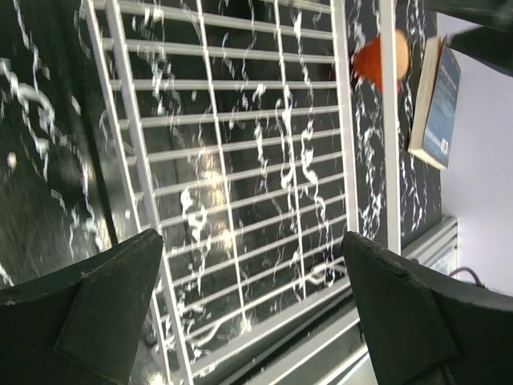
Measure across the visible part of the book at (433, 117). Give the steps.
Physical size ≈ 22.7 cm
Endpoints: (427, 163), (446, 37)
Size in pixels = √((446 − 427)² + (163 − 37)²) = 127 px
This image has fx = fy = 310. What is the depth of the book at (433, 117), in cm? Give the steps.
Distance from the camera = focal length × physical size ÷ size in pixels = 310 × 22.7 ÷ 127 = 55.4 cm
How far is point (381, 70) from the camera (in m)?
0.412
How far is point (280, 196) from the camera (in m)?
0.381
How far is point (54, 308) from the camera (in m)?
0.068
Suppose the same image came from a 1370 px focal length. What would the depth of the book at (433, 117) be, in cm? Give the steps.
Distance from the camera = focal length × physical size ÷ size in pixels = 1370 × 22.7 ÷ 127 = 244.9 cm
